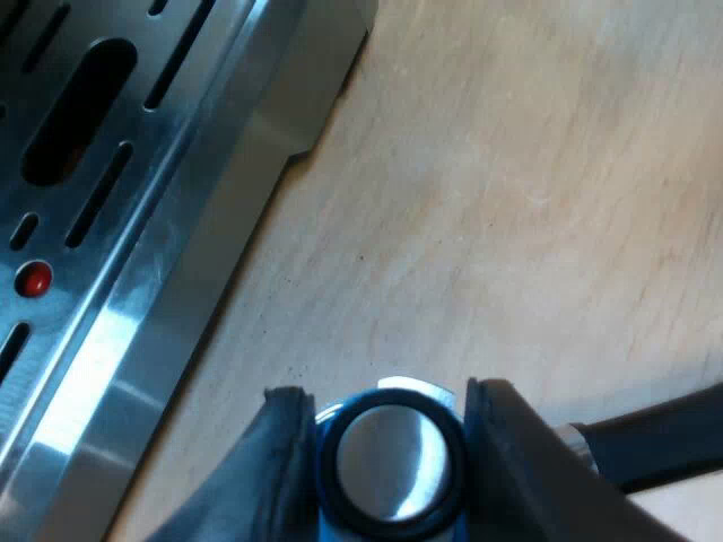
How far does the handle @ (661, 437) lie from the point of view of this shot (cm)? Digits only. 19
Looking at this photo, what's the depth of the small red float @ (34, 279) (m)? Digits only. 0.19
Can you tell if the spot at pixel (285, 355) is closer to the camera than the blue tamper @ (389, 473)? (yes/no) No.
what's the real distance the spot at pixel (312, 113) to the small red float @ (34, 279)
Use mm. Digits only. 107
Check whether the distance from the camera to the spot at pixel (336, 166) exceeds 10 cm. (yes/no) Yes.
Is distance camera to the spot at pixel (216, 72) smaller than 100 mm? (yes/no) No.
